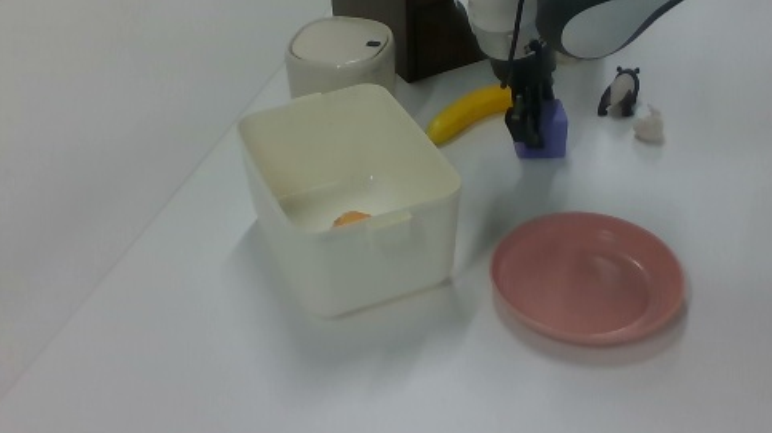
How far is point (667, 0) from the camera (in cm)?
89.8
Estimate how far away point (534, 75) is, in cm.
110.5
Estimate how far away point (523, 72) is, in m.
1.10
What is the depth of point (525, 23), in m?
1.03
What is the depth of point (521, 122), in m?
1.12
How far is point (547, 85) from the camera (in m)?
1.21
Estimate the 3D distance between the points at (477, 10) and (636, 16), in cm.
18.6
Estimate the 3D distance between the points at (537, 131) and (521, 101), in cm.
5.9
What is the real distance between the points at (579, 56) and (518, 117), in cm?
18.9
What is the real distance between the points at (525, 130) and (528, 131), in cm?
0.5
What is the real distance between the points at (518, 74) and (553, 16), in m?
0.18
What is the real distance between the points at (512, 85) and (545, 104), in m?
0.14
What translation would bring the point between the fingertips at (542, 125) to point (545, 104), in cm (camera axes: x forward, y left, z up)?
1.1, -0.6, 2.7
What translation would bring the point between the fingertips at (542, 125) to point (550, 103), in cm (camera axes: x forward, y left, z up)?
0.5, -1.1, 2.9
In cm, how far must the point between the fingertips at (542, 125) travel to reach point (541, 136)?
4.6
